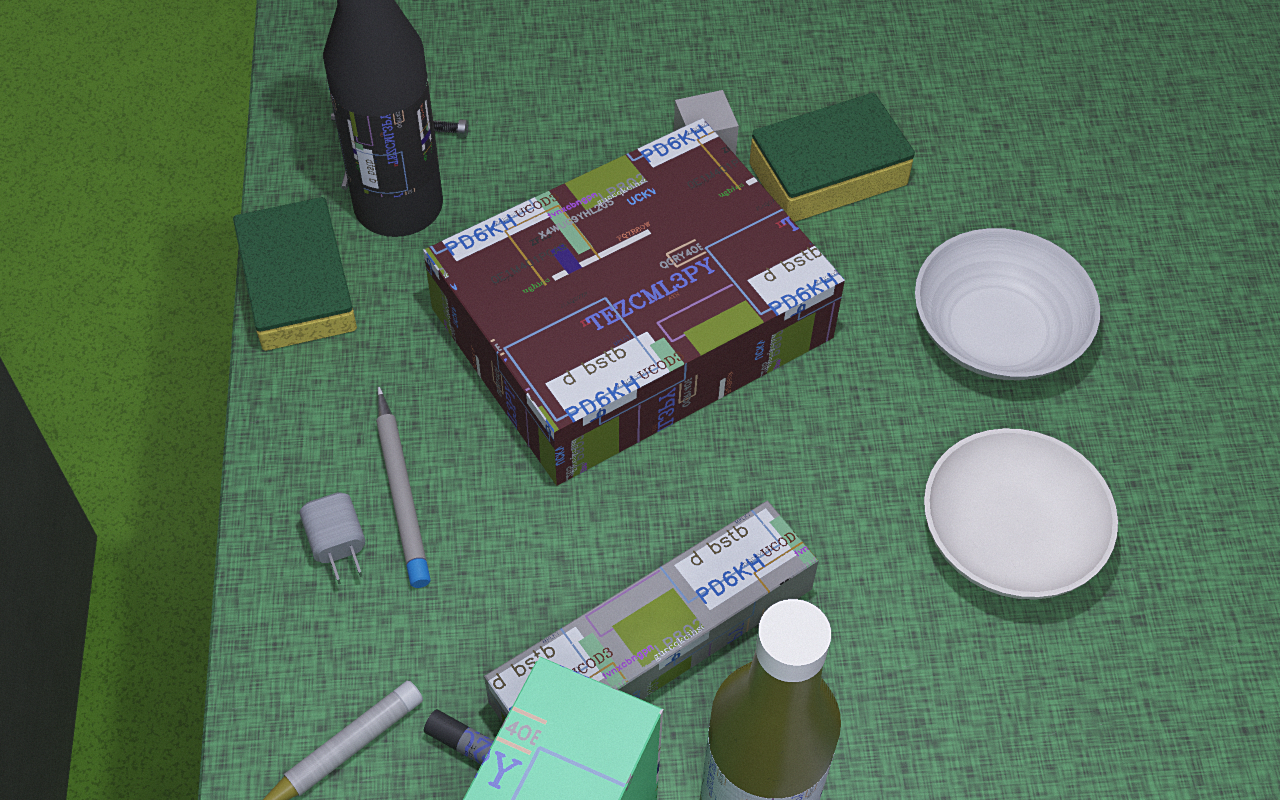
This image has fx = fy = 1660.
Prompt: Please compare point [586, 751] and the marker at [402, 495] and say which is nearer to the camera.
Response: point [586, 751]

Prompt: If I'm looking through this camera, how far away is the sponge at [831, 157] (cm)? Roughly is fine. Number only.
Response: 109

Prompt: please estimate depth for point [801, 129]
(Unit: cm) Roughly is fine. Number only.
Response: 110

Prompt: Please compute the straight-line distance between the marker at [402, 495] and the bowl at [1020, 513]. (Unit: cm) Roughly is fine. Number only.
Response: 36

